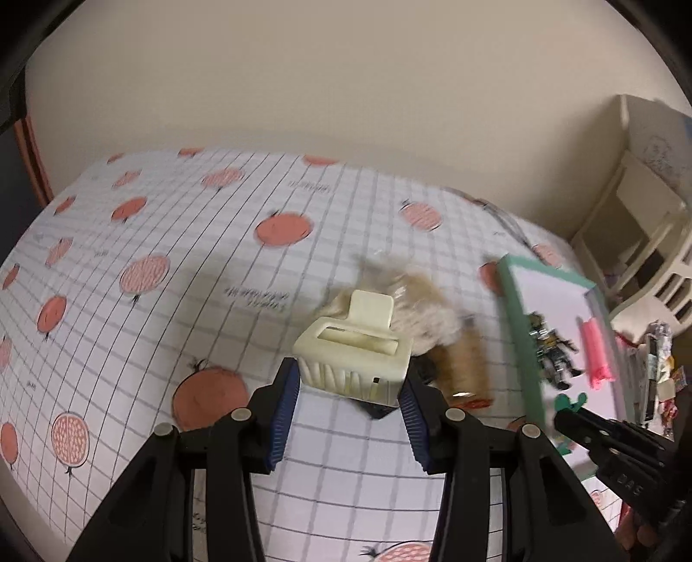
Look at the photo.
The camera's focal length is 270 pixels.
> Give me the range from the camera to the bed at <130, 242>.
27.1 cm
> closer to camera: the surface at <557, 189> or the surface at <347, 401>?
The surface at <347, 401>
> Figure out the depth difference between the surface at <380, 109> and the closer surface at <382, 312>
27.4 cm
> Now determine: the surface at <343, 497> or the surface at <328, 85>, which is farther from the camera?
The surface at <328, 85>
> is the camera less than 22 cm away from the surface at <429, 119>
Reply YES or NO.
NO
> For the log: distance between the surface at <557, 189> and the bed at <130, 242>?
80.1 cm
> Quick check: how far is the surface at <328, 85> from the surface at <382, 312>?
47.3 cm
